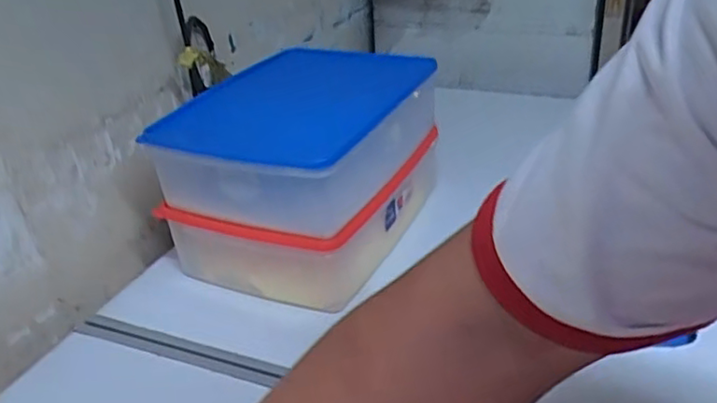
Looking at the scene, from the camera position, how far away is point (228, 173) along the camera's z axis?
2.191 feet

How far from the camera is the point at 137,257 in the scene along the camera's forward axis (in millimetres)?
915

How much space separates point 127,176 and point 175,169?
0.673ft

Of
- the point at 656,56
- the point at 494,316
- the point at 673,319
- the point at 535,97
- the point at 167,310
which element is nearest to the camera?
the point at 656,56

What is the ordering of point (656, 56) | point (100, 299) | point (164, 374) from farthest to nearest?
point (100, 299) → point (164, 374) → point (656, 56)

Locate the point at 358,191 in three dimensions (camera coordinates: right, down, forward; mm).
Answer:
(-1, -11, 716)

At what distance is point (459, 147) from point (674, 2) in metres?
1.078

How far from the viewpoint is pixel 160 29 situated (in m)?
0.855

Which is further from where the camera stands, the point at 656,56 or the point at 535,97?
the point at 535,97

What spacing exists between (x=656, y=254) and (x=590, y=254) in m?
0.024

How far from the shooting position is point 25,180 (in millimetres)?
738

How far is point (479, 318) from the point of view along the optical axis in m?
0.292

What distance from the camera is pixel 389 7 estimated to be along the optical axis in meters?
1.451

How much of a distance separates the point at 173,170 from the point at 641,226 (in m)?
0.577

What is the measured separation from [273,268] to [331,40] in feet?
2.912

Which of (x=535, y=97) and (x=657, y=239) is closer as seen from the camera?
(x=657, y=239)

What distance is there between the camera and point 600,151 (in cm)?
24.1

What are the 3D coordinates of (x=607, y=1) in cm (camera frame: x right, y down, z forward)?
(49.3, -39.7, 128.3)

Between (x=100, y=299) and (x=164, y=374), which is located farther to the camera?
(x=100, y=299)

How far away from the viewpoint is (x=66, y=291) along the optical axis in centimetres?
81.2

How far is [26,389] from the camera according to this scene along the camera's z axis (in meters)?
0.666

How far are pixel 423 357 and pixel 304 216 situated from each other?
1.375 feet

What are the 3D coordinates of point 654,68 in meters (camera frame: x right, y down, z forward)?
(0.107, -0.048, 0.234)
